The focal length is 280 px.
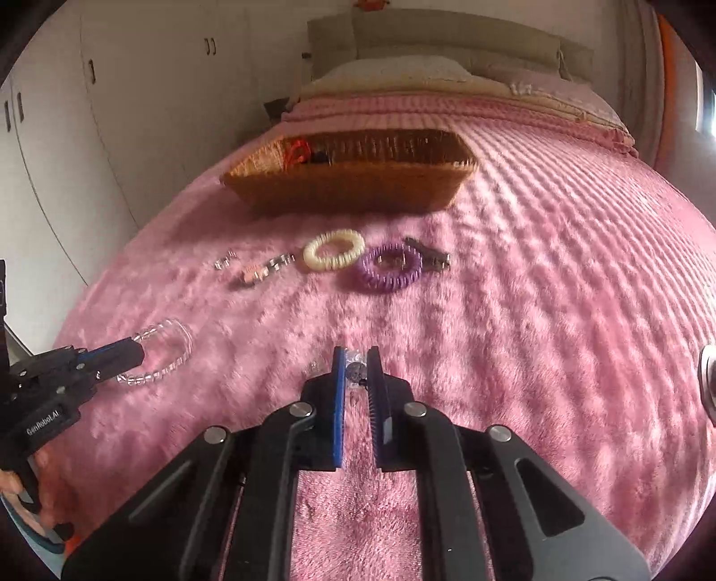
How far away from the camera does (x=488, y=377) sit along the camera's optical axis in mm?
149

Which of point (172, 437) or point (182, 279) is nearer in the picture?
point (172, 437)

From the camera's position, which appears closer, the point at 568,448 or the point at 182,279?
the point at 568,448

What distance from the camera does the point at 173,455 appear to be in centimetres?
12.4

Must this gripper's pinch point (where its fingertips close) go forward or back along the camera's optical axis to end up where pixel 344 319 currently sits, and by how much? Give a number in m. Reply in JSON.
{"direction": "forward", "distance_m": 0.065}

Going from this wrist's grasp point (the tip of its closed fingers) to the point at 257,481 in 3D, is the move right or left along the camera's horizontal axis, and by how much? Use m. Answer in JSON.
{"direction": "left", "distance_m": 0.025}

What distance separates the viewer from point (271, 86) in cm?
153.1

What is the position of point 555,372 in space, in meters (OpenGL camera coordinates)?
(0.129, -0.053, -0.140)

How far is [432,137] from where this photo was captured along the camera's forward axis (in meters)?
0.350

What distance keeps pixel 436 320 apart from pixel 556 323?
95 millimetres

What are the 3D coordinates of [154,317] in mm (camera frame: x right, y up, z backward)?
(-196, -25, -215)

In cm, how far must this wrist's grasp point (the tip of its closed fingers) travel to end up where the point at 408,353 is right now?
5.2

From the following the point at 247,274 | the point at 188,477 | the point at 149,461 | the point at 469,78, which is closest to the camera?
the point at 188,477

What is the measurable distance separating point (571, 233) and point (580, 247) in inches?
1.00

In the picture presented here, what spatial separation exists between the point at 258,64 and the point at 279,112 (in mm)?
452

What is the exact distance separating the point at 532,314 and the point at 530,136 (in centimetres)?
70.4

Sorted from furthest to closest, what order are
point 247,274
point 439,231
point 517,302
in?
point 439,231 > point 247,274 > point 517,302

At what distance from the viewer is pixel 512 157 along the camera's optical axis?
0.420 metres

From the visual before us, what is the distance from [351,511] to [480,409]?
90 millimetres

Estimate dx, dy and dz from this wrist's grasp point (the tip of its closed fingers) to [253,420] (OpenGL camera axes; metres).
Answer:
(-0.063, -0.041, -0.015)

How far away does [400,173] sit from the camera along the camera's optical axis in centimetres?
23.7

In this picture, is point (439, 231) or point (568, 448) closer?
point (568, 448)

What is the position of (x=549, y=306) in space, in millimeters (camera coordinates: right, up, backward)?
(150, -12, -178)

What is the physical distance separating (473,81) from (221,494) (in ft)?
4.371

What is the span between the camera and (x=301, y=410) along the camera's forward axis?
0.079m

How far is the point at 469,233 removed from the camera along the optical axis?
25.2cm

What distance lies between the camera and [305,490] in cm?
11.4
